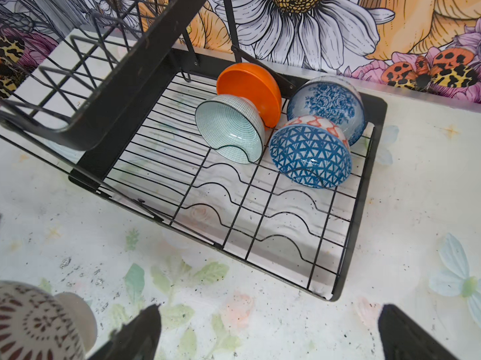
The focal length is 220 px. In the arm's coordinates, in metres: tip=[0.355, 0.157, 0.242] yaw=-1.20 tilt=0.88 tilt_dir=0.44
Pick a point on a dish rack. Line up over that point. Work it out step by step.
Dish rack: at (109, 99)
Where the gripper would land: (283, 302)
Offset right in the image ≈ -0.094 m
Offset up in the image ≈ 0.109 m
Image right, in the arm's axes = (cos(yaw), sin(yaw)) = (cos(-1.20), sin(-1.20)) = (0.362, -0.932)
Image up, in the arm's axes = (-sin(yaw), cos(yaw)) = (0.932, 0.362)
Move = offset right × image right + offset up × image up = -0.094 × (0.362, -0.932) + 0.109 × (0.932, 0.362) = (0.068, 0.127) m
Target = tip + move = (0.355, 0.157) + (0.068, 0.127) = (0.423, 0.284) m
Length of the move = √(0.068² + 0.127²) = 0.144 m
Lined up before the move (within 0.02 m)? 0.144 ≥ 0.02, so no
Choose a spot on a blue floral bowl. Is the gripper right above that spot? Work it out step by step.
Blue floral bowl: at (326, 98)
Where the gripper would land: (283, 302)
Offset right in the image ≈ 0.080 m
Offset up in the image ≈ 0.278 m
Image right, in the arm's axes = (cos(yaw), sin(yaw)) = (cos(-1.20), sin(-1.20)) = (0.362, -0.932)
Image up, in the arm's axes = (-sin(yaw), cos(yaw)) = (0.932, 0.362)
Move = offset right × image right + offset up × image up = 0.080 × (0.362, -0.932) + 0.278 × (0.932, 0.362) = (0.288, 0.026) m
Target = tip + move = (0.355, 0.157) + (0.288, 0.026) = (0.643, 0.183) m
Length of the move = √(0.288² + 0.026²) = 0.289 m
Lined up (within 0.02 m)? 0.289 ≥ 0.02, so no
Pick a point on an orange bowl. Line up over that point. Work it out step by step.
Orange bowl: at (244, 80)
Where the gripper would land: (283, 302)
Offset right in the image ≈ -0.047 m
Offset up in the image ≈ 0.290 m
Image right, in the arm's axes = (cos(yaw), sin(yaw)) = (cos(-1.20), sin(-1.20)) = (0.362, -0.932)
Image up, in the arm's axes = (-sin(yaw), cos(yaw)) = (0.932, 0.362)
Move = offset right × image right + offset up × image up = -0.047 × (0.362, -0.932) + 0.290 × (0.932, 0.362) = (0.253, 0.149) m
Target = tip + move = (0.355, 0.157) + (0.253, 0.149) = (0.608, 0.306) m
Length of the move = √(0.253² + 0.149²) = 0.294 m
Lined up before the move (within 0.02 m)? 0.294 ≥ 0.02, so no
